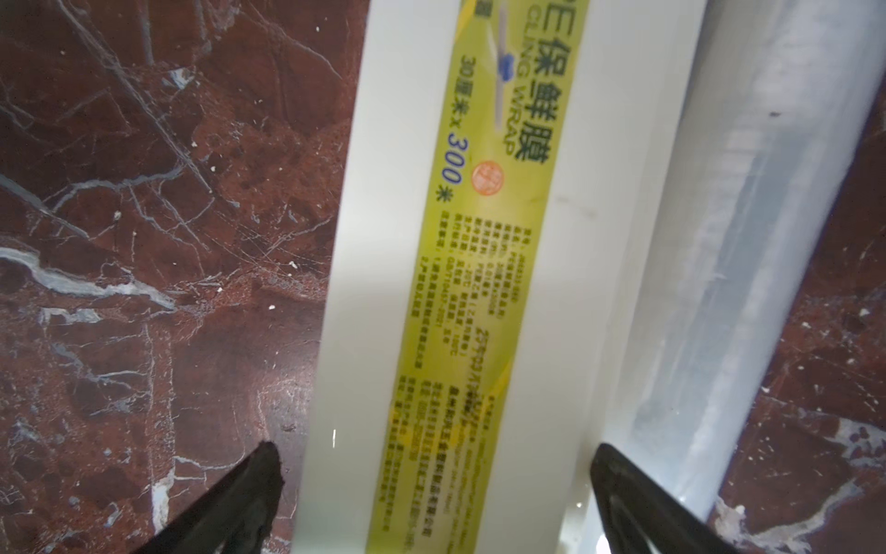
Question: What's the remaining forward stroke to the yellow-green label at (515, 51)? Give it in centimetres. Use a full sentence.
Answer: The forward offset of the yellow-green label at (515, 51) from the gripper's fingertips along the approach axis is 3.4 cm.

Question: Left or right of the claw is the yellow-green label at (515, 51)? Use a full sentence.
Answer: With the gripper as reference, the yellow-green label at (515, 51) sits to the right.

